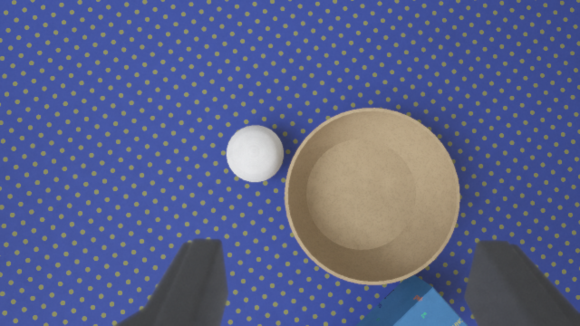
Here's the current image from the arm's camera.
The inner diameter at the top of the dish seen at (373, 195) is 11.9 centimeters.
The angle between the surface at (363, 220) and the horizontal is 0 degrees.
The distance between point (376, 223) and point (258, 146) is 11.4 centimeters.
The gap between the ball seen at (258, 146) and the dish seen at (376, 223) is 1.0 centimeters.
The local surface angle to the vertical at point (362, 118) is 18 degrees.
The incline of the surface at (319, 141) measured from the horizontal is 64 degrees.
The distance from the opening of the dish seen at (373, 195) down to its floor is 3.6 centimeters.
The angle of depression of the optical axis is 86 degrees.
